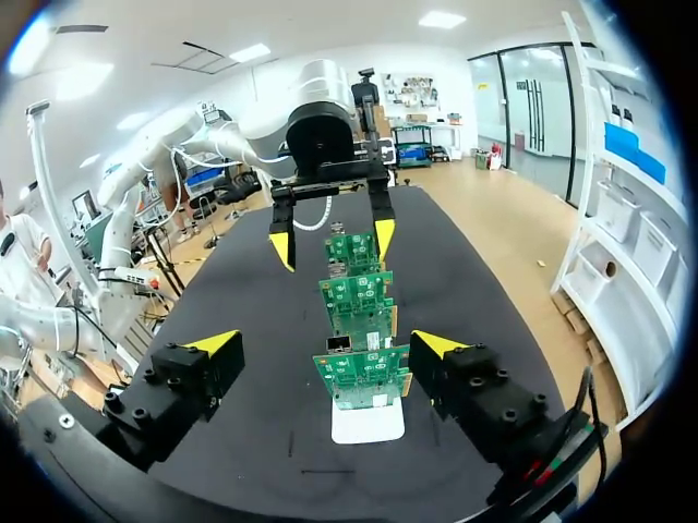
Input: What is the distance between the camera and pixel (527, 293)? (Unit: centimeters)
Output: 105.7
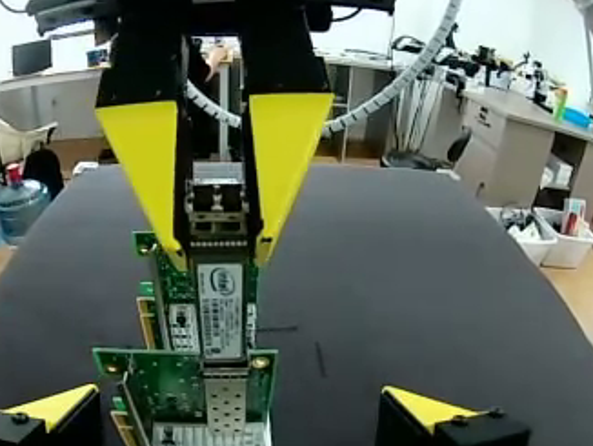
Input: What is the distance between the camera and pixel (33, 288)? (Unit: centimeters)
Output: 33.0
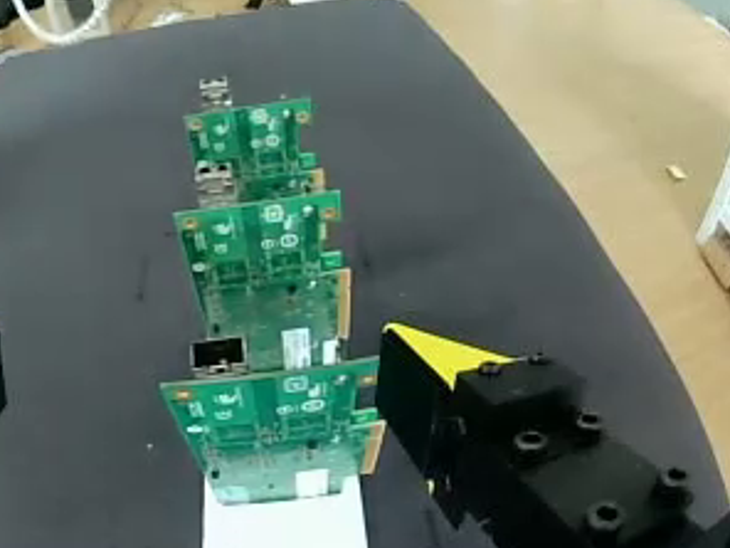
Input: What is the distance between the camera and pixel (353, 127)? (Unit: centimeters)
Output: 49.3
